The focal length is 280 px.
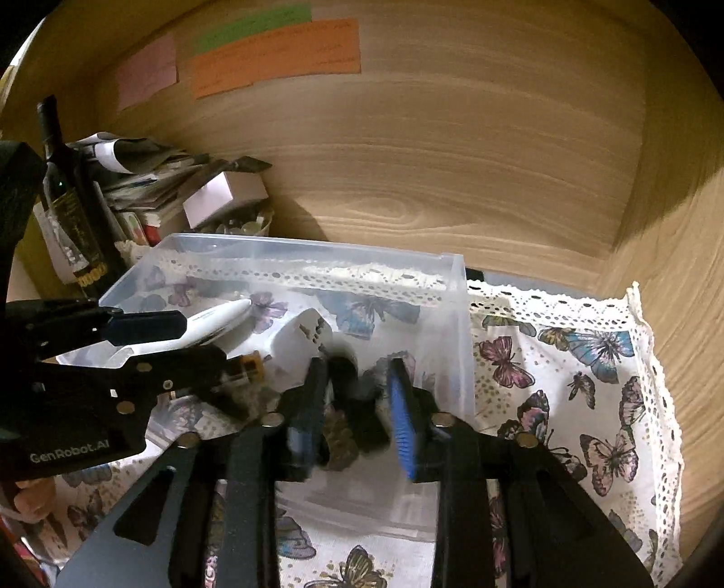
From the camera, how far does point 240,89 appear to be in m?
0.229

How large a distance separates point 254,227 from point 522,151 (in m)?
0.289

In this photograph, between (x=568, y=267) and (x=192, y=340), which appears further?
(x=568, y=267)

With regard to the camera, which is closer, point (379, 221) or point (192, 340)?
point (192, 340)

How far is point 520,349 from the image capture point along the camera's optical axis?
20.2 cm

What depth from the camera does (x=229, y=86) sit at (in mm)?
226

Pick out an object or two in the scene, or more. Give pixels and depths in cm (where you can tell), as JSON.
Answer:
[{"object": "bin", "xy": [456, 294], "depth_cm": 15.3}, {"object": "dark wine bottle", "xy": [68, 203]}, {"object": "butterfly-print cloth", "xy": [565, 362], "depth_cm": 18.8}]

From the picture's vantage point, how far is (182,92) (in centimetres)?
23.2

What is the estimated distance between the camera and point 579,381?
17.1cm

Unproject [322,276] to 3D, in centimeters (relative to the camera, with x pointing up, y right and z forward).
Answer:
(2.3, -3.1, 27.2)

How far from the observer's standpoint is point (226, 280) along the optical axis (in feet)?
0.895

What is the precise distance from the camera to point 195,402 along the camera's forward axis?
173mm

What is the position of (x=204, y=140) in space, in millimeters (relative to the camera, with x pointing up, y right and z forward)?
(205, -193, 278)

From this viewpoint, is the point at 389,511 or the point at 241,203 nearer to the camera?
the point at 389,511

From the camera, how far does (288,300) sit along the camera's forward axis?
25.5cm

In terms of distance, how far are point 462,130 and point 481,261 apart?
154 mm

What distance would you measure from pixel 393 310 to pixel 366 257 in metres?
0.066

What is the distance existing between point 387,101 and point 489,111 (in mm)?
99
